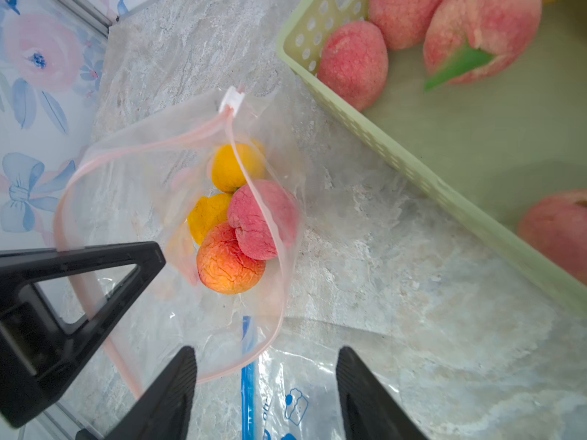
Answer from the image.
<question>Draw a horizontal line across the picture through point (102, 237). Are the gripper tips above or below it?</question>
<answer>The gripper tips appear below point (102, 237) in the picture.</answer>
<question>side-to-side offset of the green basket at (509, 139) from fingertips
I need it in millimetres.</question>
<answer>Close to 192 millimetres to the right.</answer>
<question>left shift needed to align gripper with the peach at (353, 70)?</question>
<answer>No</answer>
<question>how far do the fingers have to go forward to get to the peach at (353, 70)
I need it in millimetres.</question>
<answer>Roughly 179 millimetres.</answer>
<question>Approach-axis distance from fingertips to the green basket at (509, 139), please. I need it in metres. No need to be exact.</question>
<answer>About 0.14 metres.</answer>
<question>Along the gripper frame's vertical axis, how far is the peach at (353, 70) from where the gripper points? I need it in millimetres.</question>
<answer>It's 100 millimetres up in the gripper's frame.</answer>
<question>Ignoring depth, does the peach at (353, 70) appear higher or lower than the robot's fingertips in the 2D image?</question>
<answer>In the 2D image, the peach at (353, 70) appears higher than the robot's fingertips.</answer>
